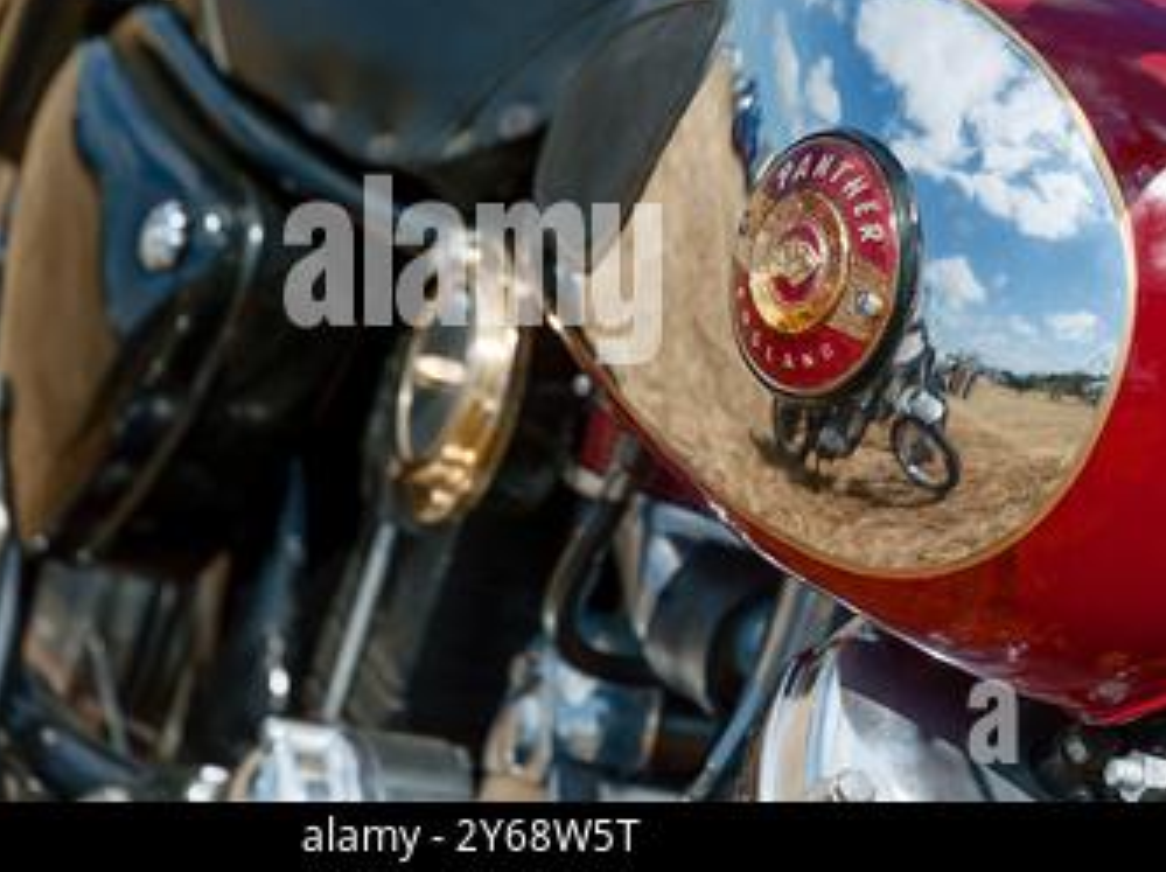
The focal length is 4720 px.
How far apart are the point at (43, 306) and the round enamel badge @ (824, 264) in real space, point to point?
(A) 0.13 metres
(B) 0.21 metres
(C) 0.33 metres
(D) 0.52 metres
(D) 0.52 metres

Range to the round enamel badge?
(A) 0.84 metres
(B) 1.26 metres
(B) 1.26 metres

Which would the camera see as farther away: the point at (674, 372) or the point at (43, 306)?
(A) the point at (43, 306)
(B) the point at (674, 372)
(A) the point at (43, 306)

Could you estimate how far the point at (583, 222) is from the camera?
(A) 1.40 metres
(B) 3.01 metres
(A) 1.40 metres

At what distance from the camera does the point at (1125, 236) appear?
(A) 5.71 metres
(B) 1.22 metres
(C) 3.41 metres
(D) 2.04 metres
(B) 1.22 metres

